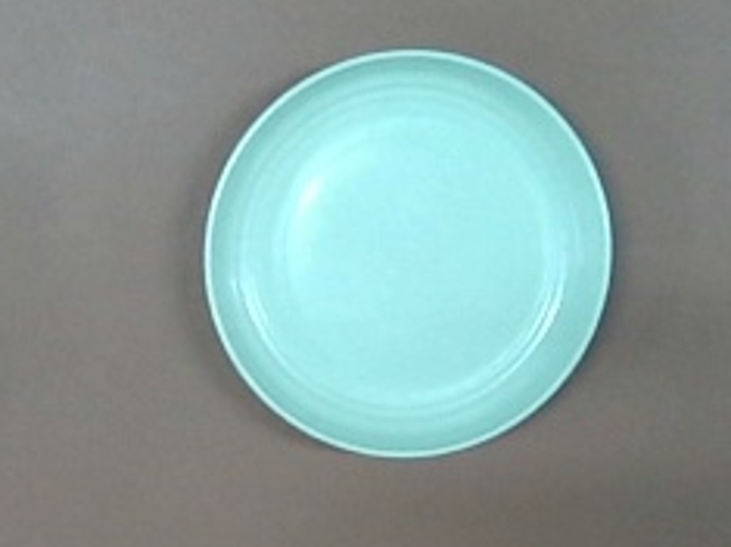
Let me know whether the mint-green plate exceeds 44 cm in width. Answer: no
